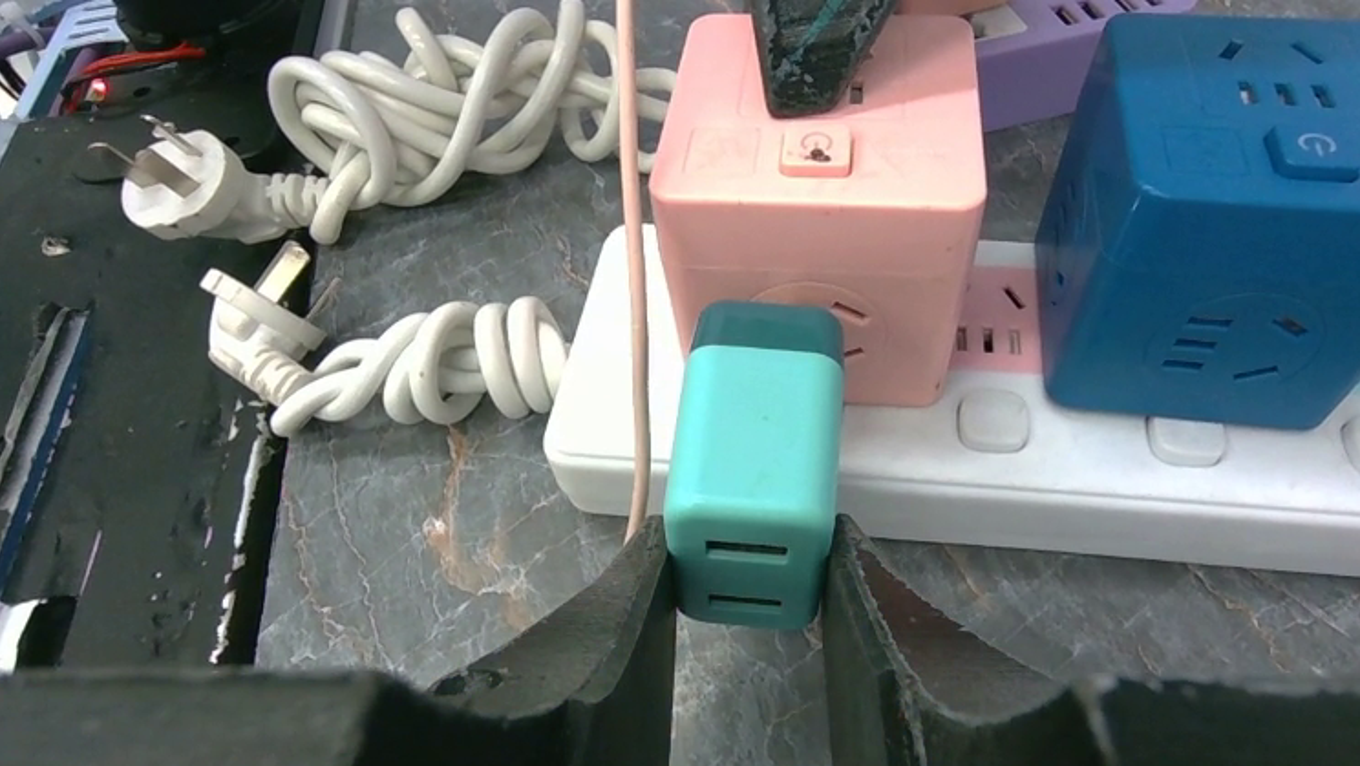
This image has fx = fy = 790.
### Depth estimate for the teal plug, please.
About 126 millimeters

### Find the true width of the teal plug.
About 25 millimeters

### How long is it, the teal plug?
About 56 millimeters

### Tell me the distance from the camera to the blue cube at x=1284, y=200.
About 127 millimeters

